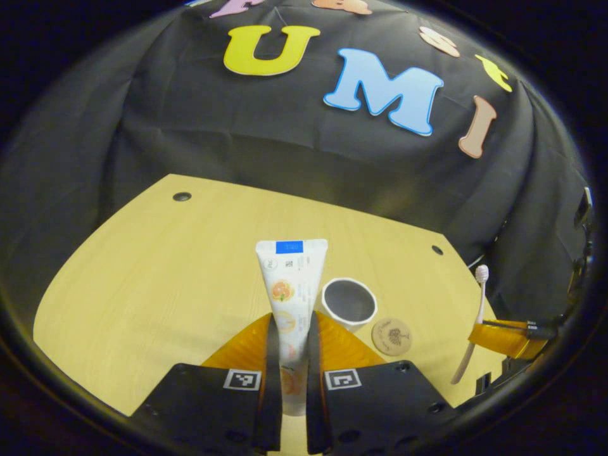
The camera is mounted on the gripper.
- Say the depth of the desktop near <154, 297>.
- 10.8 inches
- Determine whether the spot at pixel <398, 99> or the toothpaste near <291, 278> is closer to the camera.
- the toothpaste near <291, 278>
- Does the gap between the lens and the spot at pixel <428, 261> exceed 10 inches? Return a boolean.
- true
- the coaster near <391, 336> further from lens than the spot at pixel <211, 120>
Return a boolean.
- false
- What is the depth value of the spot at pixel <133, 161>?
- 28.5 inches
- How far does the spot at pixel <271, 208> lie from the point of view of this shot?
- 25.6 inches
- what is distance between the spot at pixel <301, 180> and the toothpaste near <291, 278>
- 26.2 inches
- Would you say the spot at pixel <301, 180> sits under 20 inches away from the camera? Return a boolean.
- false
